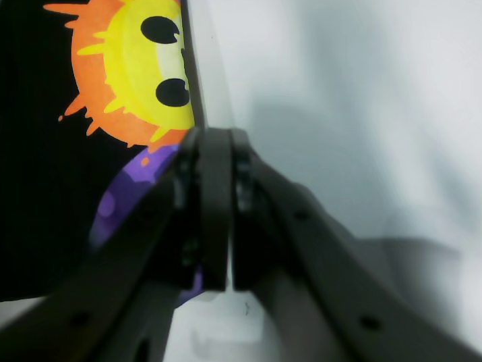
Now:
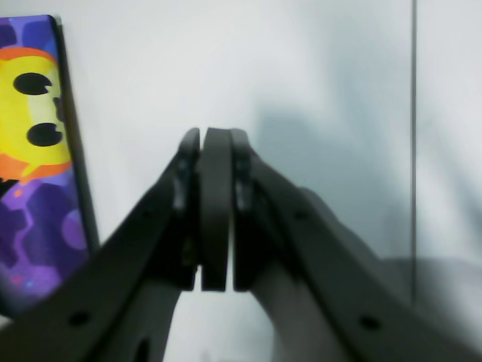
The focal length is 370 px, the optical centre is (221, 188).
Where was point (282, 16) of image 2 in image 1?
out of view
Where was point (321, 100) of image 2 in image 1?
out of view
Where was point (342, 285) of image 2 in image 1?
on the gripper
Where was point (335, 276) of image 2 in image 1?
on the gripper
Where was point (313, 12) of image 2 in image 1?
out of view
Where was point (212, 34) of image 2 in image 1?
out of view
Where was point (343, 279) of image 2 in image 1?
on the gripper
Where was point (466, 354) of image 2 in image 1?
on the gripper
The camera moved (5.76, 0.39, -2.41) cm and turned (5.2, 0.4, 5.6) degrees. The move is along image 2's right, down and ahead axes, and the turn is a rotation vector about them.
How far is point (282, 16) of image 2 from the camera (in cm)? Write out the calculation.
Same point in image 1: out of view, so can't triangulate
Depth by eye ≈ 17.0 cm
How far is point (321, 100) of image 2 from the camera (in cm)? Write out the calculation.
Same point in image 1: out of view, so can't triangulate
Depth by eye ≈ 16.3 cm
